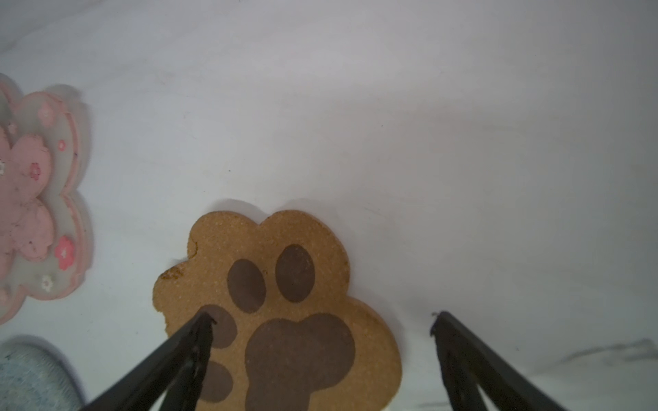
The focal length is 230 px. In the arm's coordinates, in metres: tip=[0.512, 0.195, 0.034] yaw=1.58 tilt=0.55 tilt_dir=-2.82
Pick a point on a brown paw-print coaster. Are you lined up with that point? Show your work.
Brown paw-print coaster: pixel (284, 301)
Spot straight below the gripper: (323, 311)
Offset right in the image ~ -0.019 m
Offset up in the image ~ 0.002 m
Image right, in the arm's axes = (cos(yaw), sin(yaw)) = (cos(1.58), sin(1.58)) = (-0.009, 1.000)
Image up, in the arm's axes = (-sin(yaw), cos(yaw)) = (-1.000, -0.009)
Move = offset right * image right + offset up * image up = -0.019 * (-0.009, 1.000) + 0.002 * (-1.000, -0.009) = (-0.002, -0.019) m
Target = tip + move = (0.512, 0.195) + (-0.002, -0.019) = (0.510, 0.176) m
Length of the move = sqrt((-0.002)**2 + (-0.019)**2) = 0.019 m
Lined up (within 0.02 m)? 0.019 < 0.02, so yes
